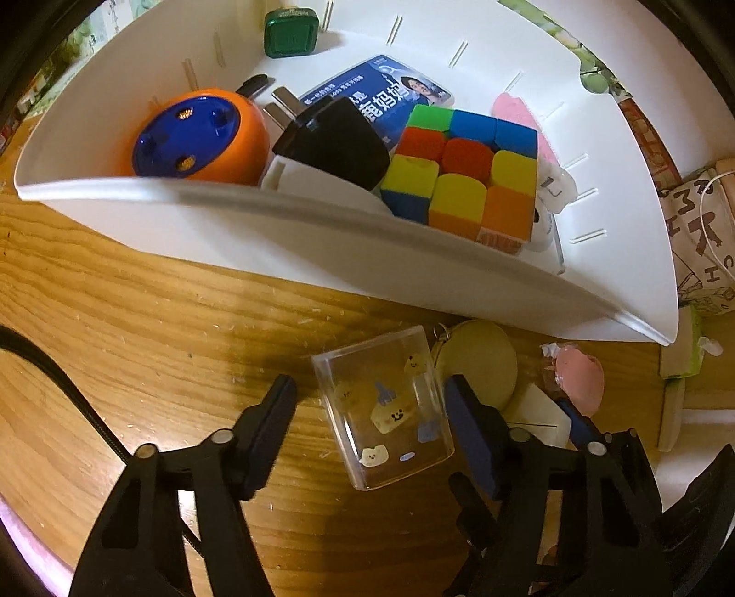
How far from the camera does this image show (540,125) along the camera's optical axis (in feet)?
0.639

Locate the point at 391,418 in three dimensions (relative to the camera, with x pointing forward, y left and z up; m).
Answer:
(0.101, -0.009, -0.042)

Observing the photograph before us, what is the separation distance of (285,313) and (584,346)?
8.31 inches

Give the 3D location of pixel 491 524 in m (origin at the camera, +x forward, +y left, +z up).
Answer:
(0.092, -0.057, -0.101)

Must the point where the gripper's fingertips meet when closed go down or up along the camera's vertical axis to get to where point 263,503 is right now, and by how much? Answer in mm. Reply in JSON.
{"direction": "down", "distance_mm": 63}

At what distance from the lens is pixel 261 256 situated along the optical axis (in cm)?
8.3

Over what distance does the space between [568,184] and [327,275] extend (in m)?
0.140

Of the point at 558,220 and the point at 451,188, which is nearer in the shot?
the point at 451,188

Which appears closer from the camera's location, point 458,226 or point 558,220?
point 458,226

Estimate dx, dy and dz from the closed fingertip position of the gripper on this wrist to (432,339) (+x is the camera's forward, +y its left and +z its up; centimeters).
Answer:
(0.5, -3.2, 1.9)

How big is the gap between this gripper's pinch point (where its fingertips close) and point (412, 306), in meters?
0.042

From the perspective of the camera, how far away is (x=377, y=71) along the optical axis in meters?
0.116

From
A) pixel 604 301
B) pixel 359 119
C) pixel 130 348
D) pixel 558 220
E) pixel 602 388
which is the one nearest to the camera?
pixel 604 301

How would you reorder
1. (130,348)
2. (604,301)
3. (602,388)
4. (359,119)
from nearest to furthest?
(604,301) < (359,119) < (130,348) < (602,388)

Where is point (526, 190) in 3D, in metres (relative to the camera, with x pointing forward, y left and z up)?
(0.080, -0.054, 0.040)

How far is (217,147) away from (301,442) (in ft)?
0.440

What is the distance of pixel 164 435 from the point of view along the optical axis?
102 millimetres

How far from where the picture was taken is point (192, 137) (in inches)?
3.42

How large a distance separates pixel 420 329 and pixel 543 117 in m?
0.265

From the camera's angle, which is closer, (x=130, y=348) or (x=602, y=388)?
(x=130, y=348)

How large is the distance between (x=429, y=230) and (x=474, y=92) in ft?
0.745

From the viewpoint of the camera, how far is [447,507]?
0.129m

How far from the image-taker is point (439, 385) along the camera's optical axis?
0.392ft

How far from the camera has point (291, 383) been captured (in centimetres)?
10.4

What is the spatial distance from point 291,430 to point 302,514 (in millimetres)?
49

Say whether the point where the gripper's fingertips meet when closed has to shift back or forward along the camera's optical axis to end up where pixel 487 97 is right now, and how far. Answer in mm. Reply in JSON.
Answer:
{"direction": "forward", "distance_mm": 49}

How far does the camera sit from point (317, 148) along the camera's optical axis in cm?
8.0
